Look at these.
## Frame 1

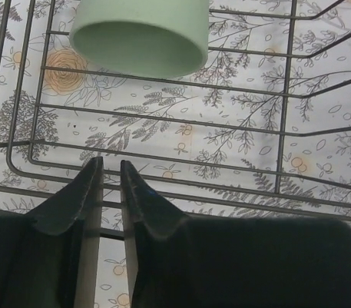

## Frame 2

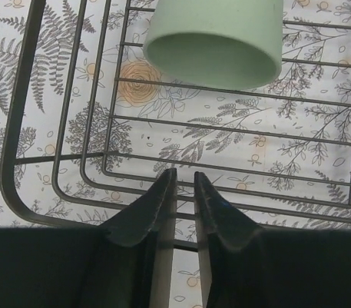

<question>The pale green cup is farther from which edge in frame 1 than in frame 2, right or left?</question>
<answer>right</answer>
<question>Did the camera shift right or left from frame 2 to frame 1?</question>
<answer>right</answer>
